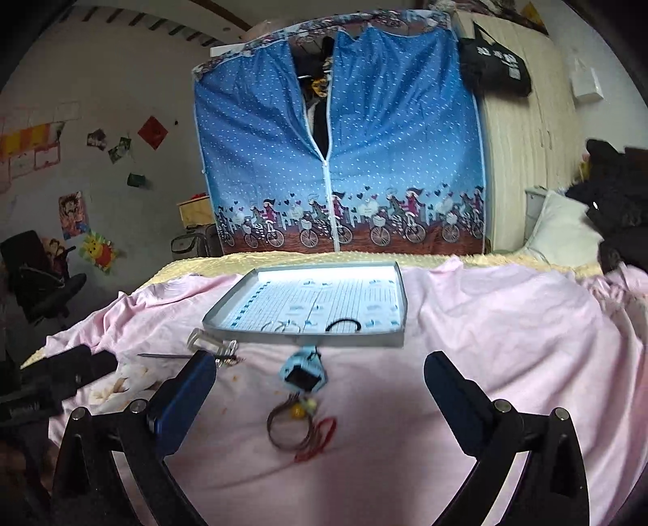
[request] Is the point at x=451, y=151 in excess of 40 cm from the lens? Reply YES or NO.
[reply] YES
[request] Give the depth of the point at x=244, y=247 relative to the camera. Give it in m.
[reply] approx. 1.422 m
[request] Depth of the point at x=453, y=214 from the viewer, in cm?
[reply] approx. 102.6 cm
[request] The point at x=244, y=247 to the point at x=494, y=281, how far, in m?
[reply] approx. 1.300 m
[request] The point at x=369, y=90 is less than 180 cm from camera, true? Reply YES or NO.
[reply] YES
